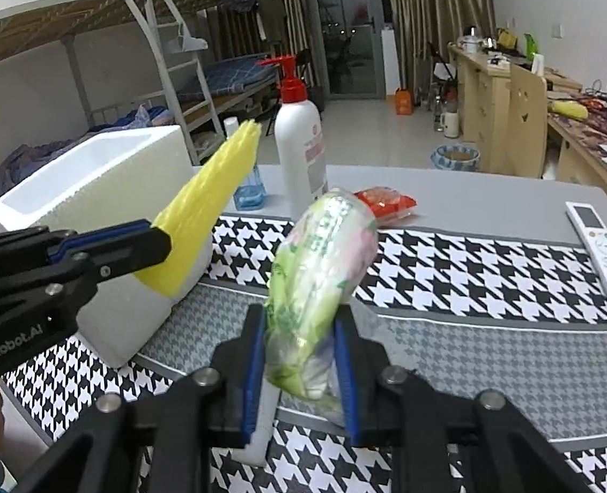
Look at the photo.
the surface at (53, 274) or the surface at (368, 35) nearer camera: surface at (53, 274)
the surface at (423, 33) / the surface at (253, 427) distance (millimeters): 3741
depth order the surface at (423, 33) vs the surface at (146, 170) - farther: surface at (423, 33)
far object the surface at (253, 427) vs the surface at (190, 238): surface at (190, 238)
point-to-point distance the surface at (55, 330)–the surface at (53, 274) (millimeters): 24
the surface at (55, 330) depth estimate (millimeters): 89
